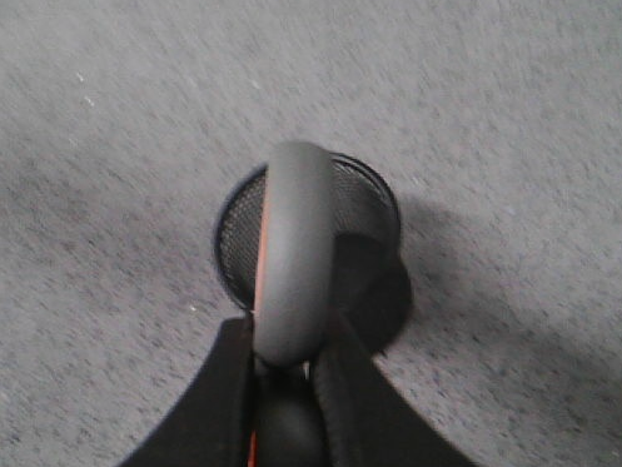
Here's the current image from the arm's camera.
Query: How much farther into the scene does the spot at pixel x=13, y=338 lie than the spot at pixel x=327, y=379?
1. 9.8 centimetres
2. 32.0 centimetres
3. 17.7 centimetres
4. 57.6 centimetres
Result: 2
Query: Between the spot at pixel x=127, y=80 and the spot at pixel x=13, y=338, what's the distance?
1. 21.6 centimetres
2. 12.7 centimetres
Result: 1
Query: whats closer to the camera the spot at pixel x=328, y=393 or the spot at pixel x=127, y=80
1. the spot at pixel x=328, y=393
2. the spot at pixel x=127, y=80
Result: 1
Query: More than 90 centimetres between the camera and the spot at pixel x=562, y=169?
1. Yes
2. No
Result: 2
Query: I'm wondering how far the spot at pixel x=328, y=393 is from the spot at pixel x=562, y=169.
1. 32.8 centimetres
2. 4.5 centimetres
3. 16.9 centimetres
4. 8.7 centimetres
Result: 1
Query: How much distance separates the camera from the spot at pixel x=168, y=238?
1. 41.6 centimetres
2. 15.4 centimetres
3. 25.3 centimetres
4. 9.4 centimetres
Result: 1
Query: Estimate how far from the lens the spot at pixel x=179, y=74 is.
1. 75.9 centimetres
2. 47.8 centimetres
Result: 2
